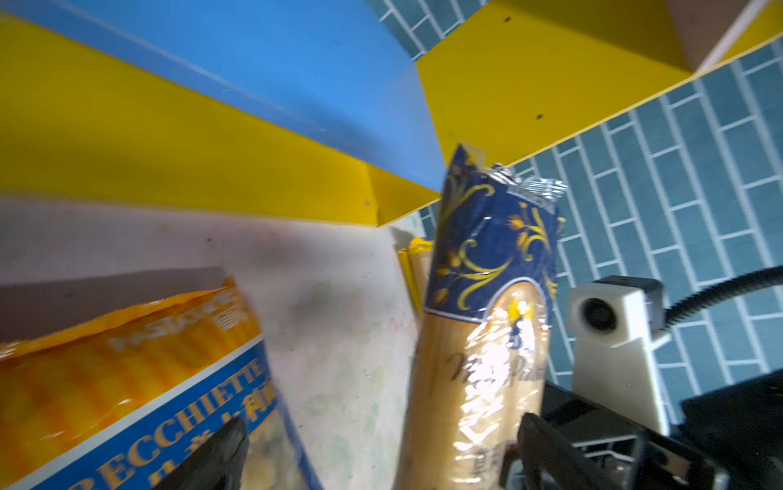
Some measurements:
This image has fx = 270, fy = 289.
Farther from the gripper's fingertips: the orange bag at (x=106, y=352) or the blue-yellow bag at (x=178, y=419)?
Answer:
the orange bag
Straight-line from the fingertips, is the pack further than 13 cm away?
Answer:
no
